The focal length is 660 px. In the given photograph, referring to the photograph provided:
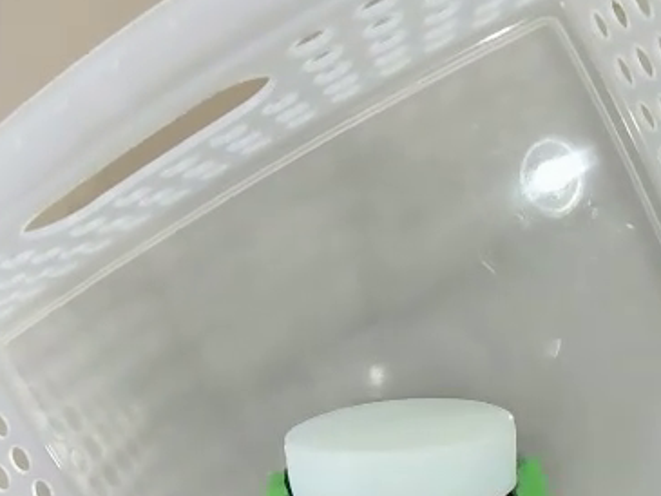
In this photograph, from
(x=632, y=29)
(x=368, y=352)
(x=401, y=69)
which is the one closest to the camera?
(x=632, y=29)

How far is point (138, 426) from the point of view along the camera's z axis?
7.10 inches

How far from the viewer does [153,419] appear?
7.07 inches

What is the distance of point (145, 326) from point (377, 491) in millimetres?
85

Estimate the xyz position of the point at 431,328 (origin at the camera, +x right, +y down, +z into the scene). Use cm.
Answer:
(2.6, 2.1, 16.8)

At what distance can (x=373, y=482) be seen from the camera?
12.3 cm

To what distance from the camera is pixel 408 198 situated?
0.16 m

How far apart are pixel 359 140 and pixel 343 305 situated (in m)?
0.04

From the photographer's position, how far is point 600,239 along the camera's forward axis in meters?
0.16

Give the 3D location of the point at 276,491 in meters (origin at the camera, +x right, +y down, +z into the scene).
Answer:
(-0.013, 0.054, 0.140)

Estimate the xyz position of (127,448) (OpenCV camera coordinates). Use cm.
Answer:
(-6.1, 5.8, 18.2)

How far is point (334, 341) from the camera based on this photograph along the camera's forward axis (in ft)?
0.56

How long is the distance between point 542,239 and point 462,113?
1.50 inches

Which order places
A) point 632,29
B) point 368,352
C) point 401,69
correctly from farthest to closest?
1. point 368,352
2. point 401,69
3. point 632,29

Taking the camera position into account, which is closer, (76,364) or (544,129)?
(544,129)

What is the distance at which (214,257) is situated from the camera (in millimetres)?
171

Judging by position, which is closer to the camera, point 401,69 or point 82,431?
point 401,69

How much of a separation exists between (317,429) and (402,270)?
48 mm

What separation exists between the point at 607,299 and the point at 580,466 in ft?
0.16

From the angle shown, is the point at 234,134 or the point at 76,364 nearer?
the point at 234,134

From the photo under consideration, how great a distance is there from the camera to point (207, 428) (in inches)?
7.02

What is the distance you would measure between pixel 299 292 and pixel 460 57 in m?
0.07

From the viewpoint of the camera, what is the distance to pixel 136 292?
0.572ft
